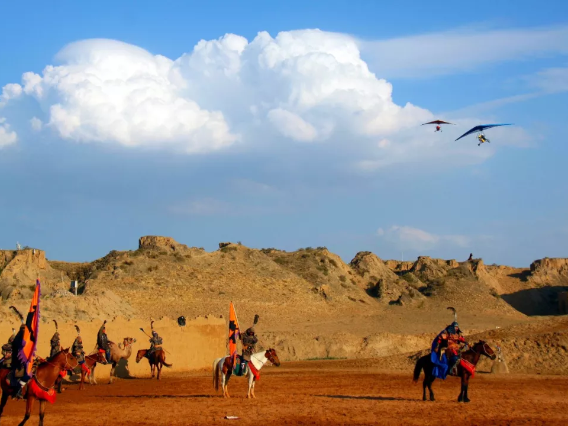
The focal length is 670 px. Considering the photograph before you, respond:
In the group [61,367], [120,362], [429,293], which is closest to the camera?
[61,367]

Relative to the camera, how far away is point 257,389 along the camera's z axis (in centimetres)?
2318

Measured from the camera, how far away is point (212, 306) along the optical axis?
179 feet

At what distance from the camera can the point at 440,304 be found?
70.6m

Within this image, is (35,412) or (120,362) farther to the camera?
(120,362)

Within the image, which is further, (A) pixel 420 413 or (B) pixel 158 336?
(B) pixel 158 336

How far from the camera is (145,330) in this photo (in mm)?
29541

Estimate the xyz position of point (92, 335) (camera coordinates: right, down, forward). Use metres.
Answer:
(-7.66, 4.87, 26.82)

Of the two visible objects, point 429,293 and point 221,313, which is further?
point 429,293

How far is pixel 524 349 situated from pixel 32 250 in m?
49.3

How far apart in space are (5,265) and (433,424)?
54712 mm

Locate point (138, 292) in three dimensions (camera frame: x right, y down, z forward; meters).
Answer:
(-11.85, 6.50, 54.90)

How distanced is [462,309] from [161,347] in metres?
47.4

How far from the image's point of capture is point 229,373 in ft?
66.3

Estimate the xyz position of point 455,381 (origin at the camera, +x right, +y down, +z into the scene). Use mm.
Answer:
(6401, 6316, 25260)

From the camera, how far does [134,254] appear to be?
211ft

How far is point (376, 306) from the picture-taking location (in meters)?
69.1

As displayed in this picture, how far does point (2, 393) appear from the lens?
612 inches

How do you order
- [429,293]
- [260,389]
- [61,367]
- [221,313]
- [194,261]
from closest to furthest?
1. [61,367]
2. [260,389]
3. [221,313]
4. [194,261]
5. [429,293]

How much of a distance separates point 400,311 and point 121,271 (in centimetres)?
2691

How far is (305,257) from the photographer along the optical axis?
78.8 metres

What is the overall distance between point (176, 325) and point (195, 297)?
2561cm

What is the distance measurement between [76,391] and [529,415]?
47.5ft
